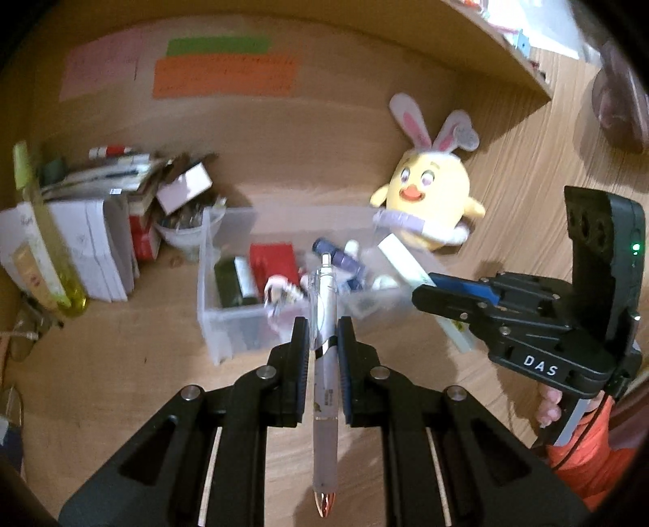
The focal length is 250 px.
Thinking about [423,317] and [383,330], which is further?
[423,317]

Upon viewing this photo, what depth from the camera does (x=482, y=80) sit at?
29.8 cm

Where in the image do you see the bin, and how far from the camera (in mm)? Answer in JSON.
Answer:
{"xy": [211, 324], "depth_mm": 169}

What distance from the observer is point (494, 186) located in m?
0.346

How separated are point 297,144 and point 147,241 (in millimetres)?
265

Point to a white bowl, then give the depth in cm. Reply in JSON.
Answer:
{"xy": [183, 235], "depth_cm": 27.7}

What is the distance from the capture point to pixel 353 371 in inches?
3.12

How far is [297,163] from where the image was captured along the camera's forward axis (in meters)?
0.387

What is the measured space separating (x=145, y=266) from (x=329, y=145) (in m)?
0.343

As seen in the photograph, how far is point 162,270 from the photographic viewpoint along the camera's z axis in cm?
28.5

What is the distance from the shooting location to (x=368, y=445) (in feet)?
0.561

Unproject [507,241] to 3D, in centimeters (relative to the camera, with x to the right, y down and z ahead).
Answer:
(31.2, -3.5, 34.0)

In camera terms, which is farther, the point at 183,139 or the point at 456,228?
the point at 456,228

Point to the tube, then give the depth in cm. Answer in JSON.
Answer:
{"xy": [406, 260], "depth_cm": 16.8}

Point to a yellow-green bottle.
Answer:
[45, 247]

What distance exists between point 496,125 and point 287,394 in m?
0.482

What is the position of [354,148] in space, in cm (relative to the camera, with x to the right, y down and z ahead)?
(5.4, -20.0, 40.4)

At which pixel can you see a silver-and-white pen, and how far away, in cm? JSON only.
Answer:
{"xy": [325, 377], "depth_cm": 10.9}

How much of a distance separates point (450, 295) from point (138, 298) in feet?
1.061

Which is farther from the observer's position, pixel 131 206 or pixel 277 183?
pixel 277 183

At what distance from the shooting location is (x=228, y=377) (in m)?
0.202

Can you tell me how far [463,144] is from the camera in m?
0.353
